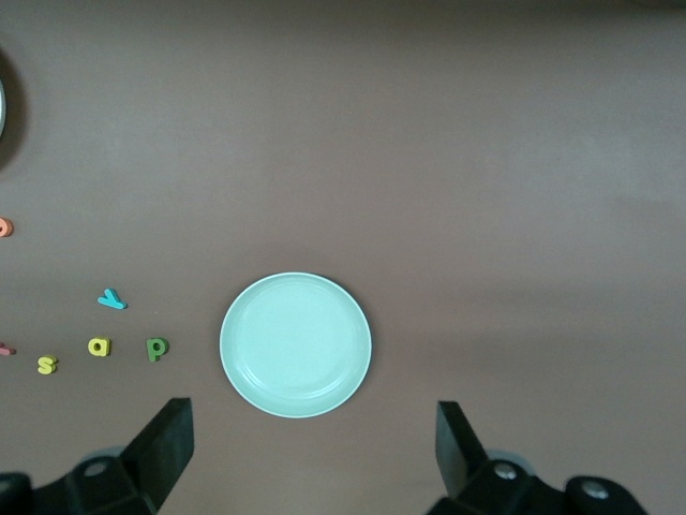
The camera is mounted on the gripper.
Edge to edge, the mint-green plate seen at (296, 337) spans 19.7 centimetres.
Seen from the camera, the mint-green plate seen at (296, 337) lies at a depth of 56.2 centimetres.
